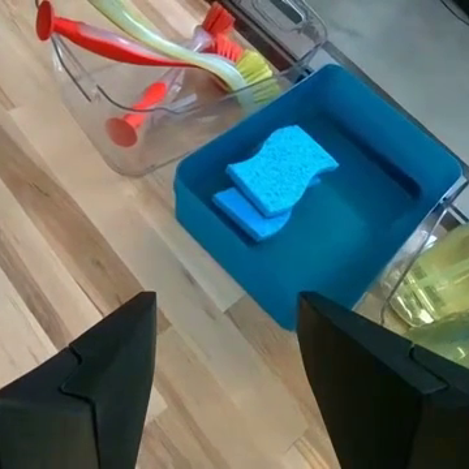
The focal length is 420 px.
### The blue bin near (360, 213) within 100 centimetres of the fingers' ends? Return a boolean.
true

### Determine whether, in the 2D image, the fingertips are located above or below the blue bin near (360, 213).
below

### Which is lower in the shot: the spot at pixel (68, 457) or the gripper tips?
the spot at pixel (68, 457)

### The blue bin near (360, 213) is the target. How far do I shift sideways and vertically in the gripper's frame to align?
right by 17.1 centimetres / down by 8.5 centimetres

